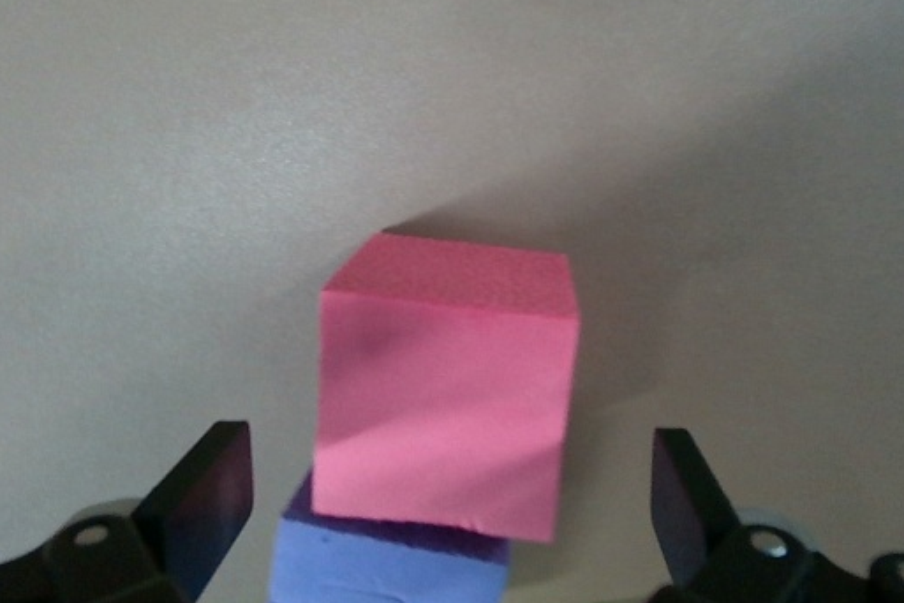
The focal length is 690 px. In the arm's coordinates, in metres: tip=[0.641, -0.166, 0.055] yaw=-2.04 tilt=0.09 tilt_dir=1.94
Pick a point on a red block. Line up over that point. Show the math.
Red block: pixel (448, 383)
Going straight down, the gripper lands at: (452, 462)
Offset right in the picture ≈ -0.001 m
Offset up in the picture ≈ 0.021 m
Picture right, in the arm's axes = (cos(yaw), sin(yaw)) = (cos(-2.04), sin(-2.04)) = (-0.452, -0.892)
Picture up, in the arm's axes = (-sin(yaw), cos(yaw)) = (0.892, -0.452)
Move = offset right × picture right + offset up × picture up = -0.001 × (-0.452, -0.892) + 0.021 × (0.892, -0.452) = (0.019, -0.009) m
Target = tip + move = (0.641, -0.166) + (0.019, -0.009) = (0.660, -0.175) m
Length of the move = √(0.019² + (-0.009)²) = 0.021 m
Lined up before the move (within 0.02 m)? 0.021 ≥ 0.02, so no
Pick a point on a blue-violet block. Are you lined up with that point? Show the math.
Blue-violet block: pixel (395, 577)
Going straight down, the gripper lands at: (452, 462)
Offset right in the picture ≈ -0.016 m
Offset up in the picture ≈ -0.033 m
Picture right, in the arm's axes = (cos(yaw), sin(yaw)) = (cos(-2.04), sin(-2.04)) = (-0.452, -0.892)
Picture up, in the arm's axes = (-sin(yaw), cos(yaw)) = (0.892, -0.452)
Move = offset right × picture right + offset up × picture up = -0.016 × (-0.452, -0.892) + (-0.033) × (0.892, -0.452) = (-0.022, 0.029) m
Target = tip + move = (0.641, -0.166) + (-0.022, 0.029) = (0.619, -0.137) m
Length of the move = √((-0.022)² + 0.029²) = 0.036 m
Lined up (within 0.02 m)? 0.036 ≥ 0.02, so no
